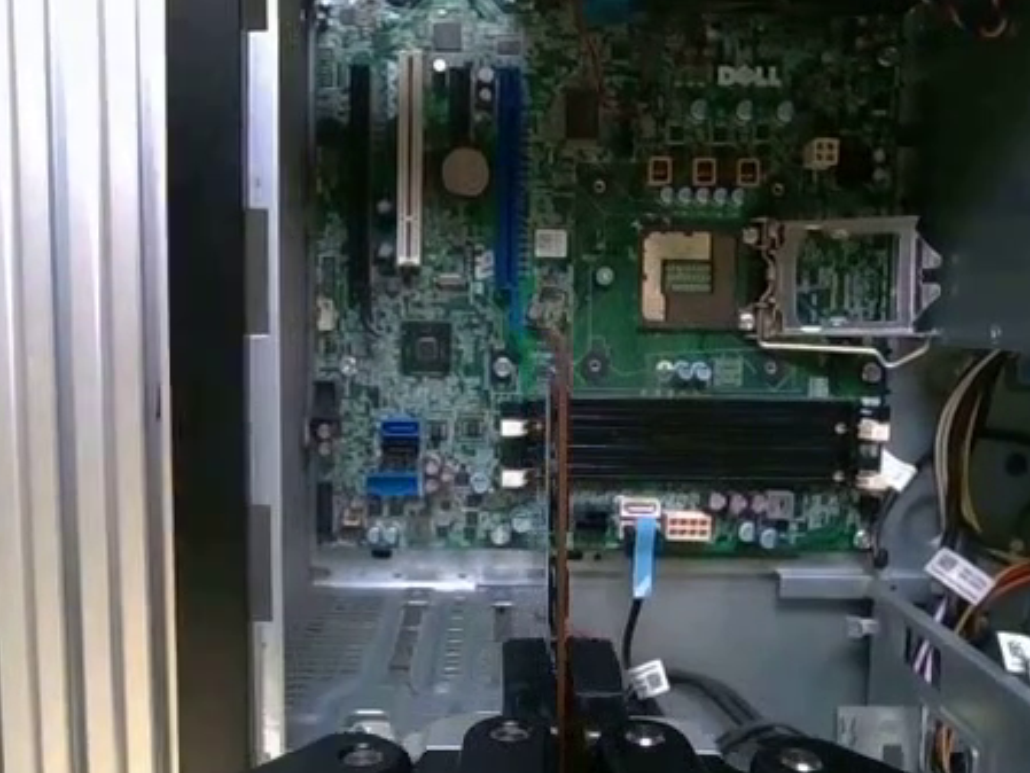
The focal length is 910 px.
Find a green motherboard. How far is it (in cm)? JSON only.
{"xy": [540, 184], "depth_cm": 38.0}
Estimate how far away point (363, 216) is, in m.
0.377
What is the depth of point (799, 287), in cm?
38.2
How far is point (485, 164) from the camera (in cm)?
37.2
